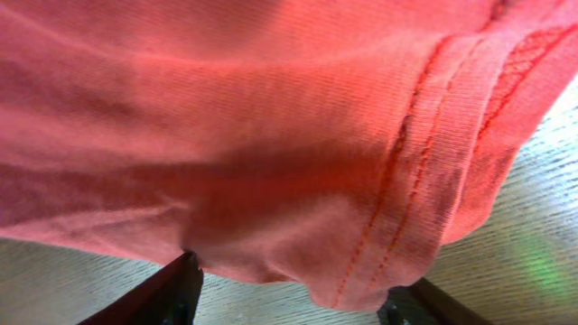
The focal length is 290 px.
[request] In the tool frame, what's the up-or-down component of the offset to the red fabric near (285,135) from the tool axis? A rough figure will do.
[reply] 5 cm up.
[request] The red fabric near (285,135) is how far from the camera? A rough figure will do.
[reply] About 7 cm.
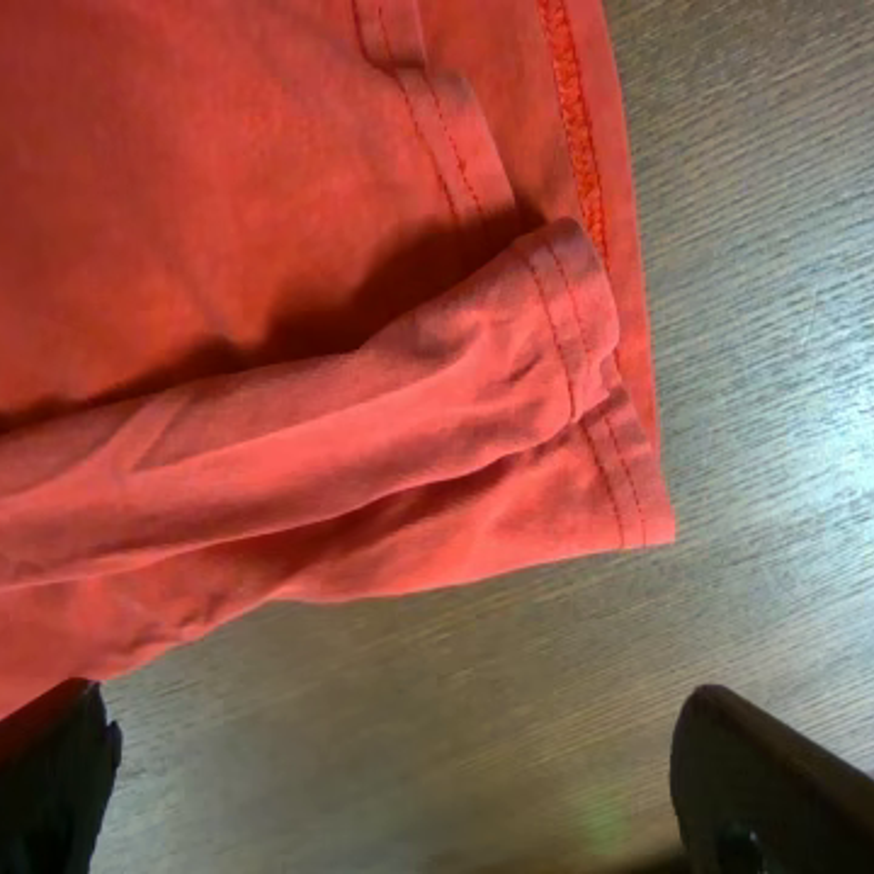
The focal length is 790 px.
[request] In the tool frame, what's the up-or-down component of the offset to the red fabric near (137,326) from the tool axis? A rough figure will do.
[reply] 1 cm up.
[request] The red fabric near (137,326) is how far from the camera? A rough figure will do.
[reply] About 21 cm.
